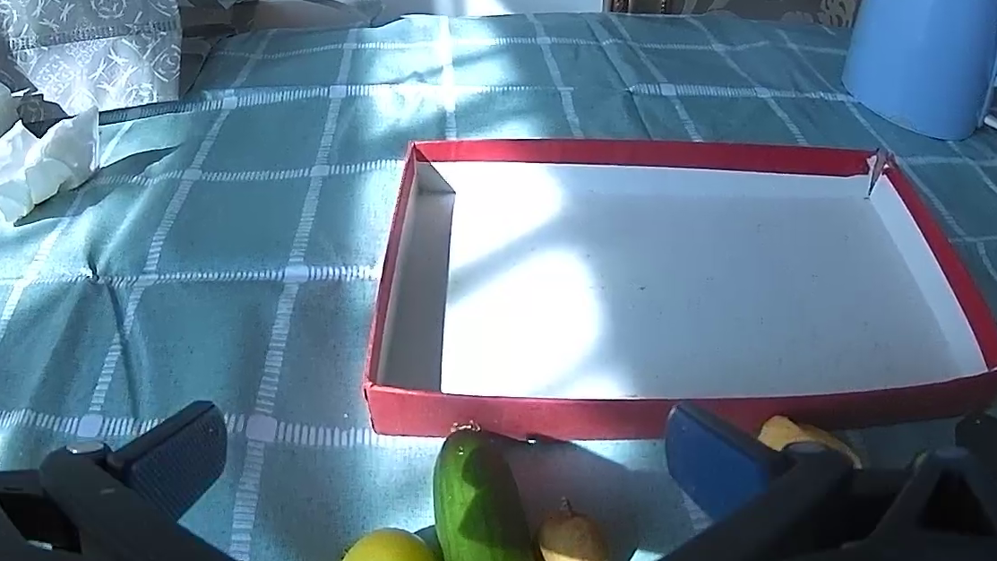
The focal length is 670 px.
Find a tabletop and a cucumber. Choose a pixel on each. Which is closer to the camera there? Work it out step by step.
Tabletop: at (253, 250), depth ≈ 37.1 cm
Cucumber: at (479, 514), depth ≈ 21.6 cm
Comparison: 21.6 < 37.1
Closer: cucumber
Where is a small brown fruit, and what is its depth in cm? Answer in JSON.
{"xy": [573, 546], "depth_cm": 21.0}
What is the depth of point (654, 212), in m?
0.383
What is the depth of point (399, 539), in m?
0.209
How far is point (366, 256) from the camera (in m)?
0.364
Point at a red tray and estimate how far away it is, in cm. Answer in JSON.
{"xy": [707, 303], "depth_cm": 32.7}
